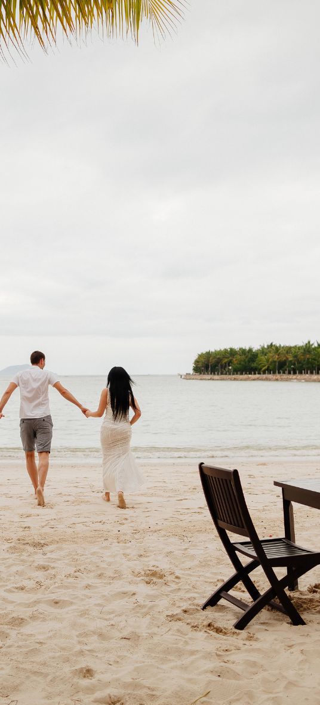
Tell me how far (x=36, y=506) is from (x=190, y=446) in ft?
39.1

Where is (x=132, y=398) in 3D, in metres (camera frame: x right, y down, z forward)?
(-0.38, 0.63, 7.07)

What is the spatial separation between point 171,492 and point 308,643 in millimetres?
5321

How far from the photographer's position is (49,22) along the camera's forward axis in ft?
10.0

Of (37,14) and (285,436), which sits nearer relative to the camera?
(37,14)

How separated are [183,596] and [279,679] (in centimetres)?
124

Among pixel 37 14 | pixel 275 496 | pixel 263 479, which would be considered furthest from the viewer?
pixel 263 479

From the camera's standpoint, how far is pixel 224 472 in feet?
10.3

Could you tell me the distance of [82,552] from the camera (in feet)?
15.7

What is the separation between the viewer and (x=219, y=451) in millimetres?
16547

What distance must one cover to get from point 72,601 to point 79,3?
155 inches

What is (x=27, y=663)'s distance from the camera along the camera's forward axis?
8.97ft

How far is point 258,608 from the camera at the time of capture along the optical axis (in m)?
3.17

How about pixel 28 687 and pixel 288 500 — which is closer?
pixel 28 687

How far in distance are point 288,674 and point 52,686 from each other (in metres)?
1.18

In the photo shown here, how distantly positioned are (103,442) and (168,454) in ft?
28.5

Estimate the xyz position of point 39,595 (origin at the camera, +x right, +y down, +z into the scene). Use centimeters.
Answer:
(-88, 176, 370)

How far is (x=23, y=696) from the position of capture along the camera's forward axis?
242 cm

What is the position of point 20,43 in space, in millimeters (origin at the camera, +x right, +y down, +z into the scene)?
(-820, -1822, 3004)

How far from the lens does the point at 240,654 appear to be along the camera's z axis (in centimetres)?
282

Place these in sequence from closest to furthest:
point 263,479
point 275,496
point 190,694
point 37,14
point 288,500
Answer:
point 190,694 < point 37,14 < point 288,500 < point 275,496 < point 263,479

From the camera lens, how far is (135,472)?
700cm

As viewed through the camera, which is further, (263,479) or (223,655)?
(263,479)
